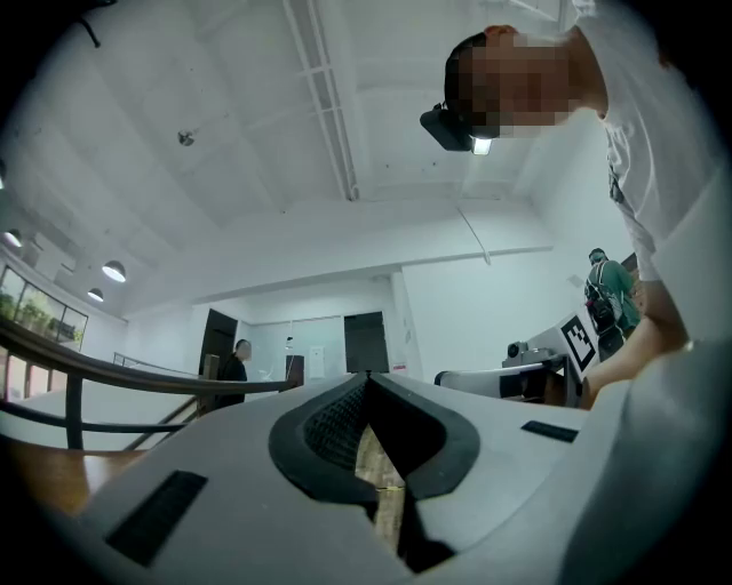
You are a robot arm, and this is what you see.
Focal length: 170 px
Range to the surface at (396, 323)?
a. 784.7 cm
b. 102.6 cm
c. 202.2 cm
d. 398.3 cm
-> d.
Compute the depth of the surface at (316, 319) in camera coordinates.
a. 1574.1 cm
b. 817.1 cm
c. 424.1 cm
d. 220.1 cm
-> c.
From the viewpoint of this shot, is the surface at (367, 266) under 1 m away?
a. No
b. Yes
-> a.
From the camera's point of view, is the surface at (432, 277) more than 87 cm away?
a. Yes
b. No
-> a.
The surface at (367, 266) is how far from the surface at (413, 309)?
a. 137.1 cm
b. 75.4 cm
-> b.
